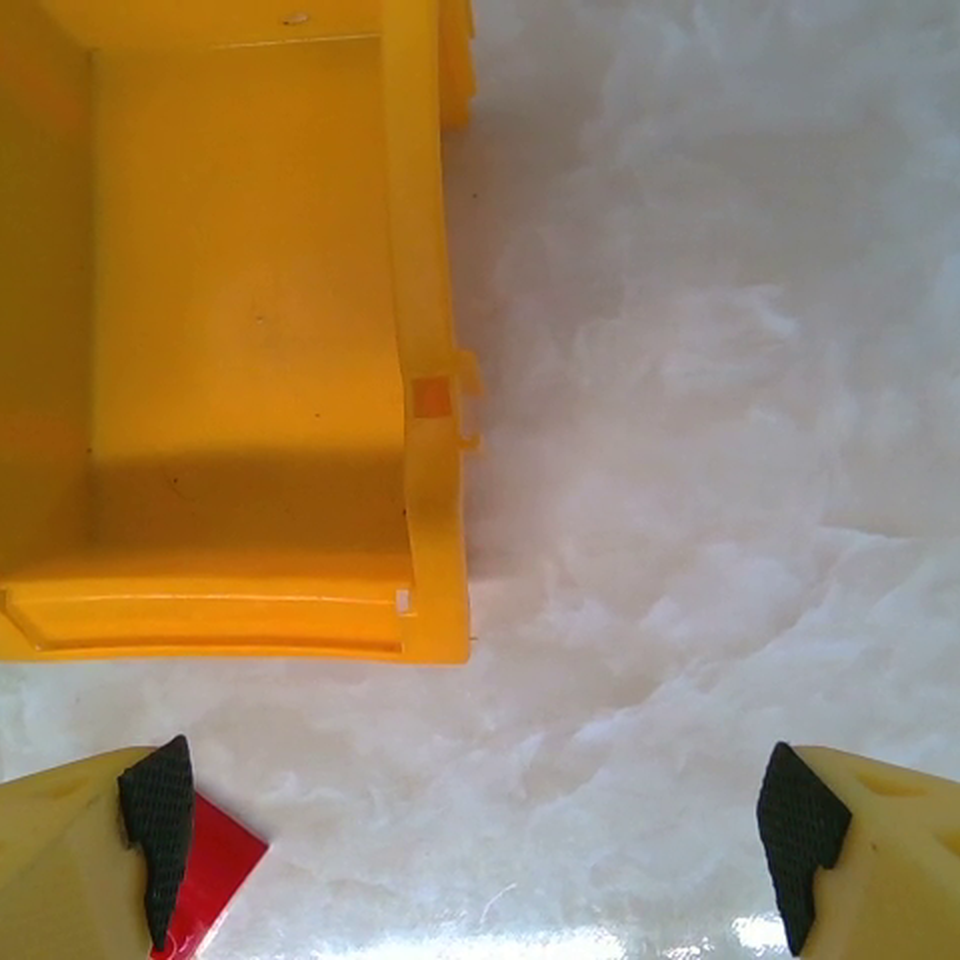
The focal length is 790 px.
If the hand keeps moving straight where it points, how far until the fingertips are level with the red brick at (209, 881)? The red brick at (209, 881) is 72 mm ahead.
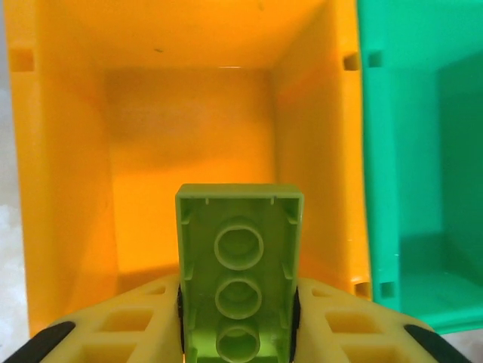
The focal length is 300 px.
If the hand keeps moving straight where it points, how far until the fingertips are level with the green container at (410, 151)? The green container at (410, 151) is 125 mm ahead.
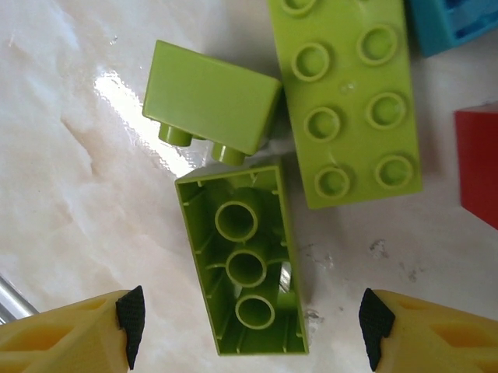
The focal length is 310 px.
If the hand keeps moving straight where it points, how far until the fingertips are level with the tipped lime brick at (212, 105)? The tipped lime brick at (212, 105) is 8 mm ahead.
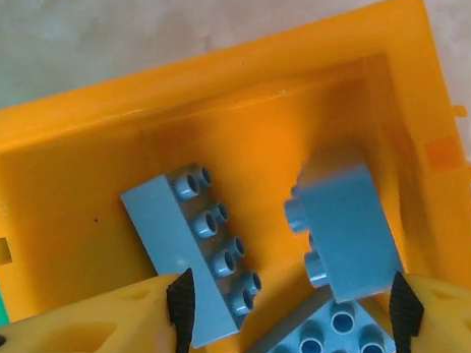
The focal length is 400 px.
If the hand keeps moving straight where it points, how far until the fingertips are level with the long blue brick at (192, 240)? The long blue brick at (192, 240) is 45 mm ahead.
